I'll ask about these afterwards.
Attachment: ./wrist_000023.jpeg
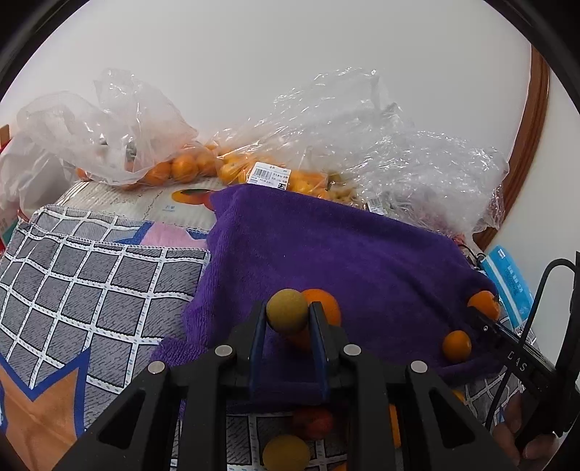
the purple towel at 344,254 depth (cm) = 24.2
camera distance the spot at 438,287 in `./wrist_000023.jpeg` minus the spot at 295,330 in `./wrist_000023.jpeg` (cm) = 13.0
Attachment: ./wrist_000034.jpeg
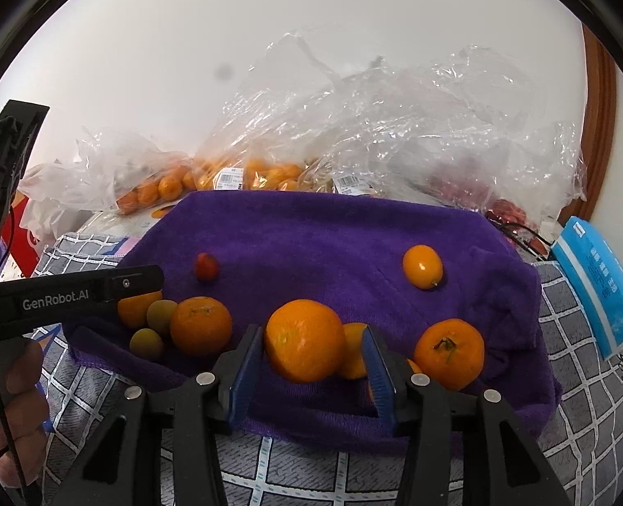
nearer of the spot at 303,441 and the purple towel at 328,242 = spot at 303,441
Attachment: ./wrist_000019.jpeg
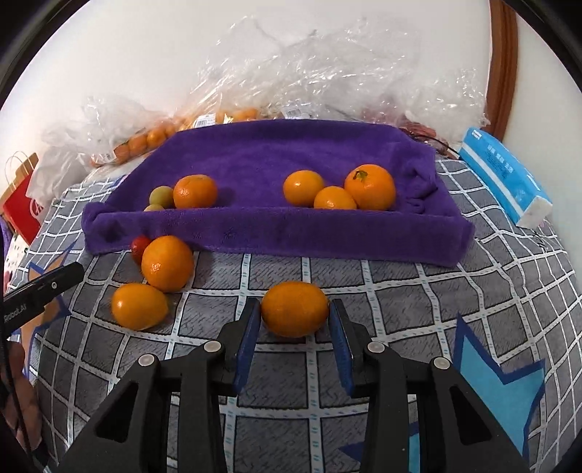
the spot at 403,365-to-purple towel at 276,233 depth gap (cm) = 8.5
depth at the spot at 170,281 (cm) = 13.1
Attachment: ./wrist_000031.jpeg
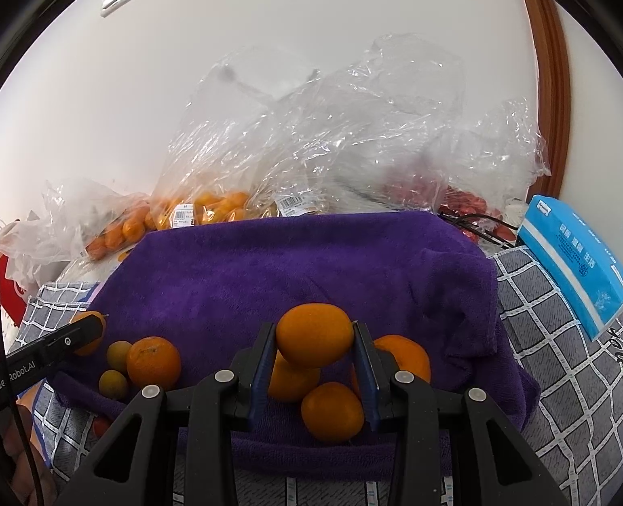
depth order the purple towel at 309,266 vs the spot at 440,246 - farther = purple towel at 309,266
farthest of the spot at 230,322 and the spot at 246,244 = spot at 246,244
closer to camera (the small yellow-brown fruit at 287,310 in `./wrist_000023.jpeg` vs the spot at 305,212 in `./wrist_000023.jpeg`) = small yellow-brown fruit at 287,310 in `./wrist_000023.jpeg`
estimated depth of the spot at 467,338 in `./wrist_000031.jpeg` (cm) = 12.5
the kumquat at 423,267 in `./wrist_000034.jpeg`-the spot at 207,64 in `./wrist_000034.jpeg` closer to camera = kumquat at 423,267 in `./wrist_000034.jpeg`
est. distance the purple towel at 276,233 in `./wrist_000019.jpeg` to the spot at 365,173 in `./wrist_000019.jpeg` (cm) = 8.3
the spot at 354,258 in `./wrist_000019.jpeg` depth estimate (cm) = 15.7
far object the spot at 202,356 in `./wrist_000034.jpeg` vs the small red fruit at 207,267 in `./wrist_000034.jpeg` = small red fruit at 207,267 in `./wrist_000034.jpeg`
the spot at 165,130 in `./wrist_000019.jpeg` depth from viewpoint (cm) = 35.2
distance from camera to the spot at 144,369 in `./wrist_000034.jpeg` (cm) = 10.7
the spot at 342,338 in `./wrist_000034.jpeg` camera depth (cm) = 10.5
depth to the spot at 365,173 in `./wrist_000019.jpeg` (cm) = 16.3
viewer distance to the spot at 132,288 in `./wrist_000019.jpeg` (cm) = 11.4
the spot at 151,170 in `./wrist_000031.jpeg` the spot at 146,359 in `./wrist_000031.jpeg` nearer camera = spot at 146,359 in `./wrist_000031.jpeg`
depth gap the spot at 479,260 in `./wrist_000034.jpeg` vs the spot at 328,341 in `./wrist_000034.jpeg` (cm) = 7.5
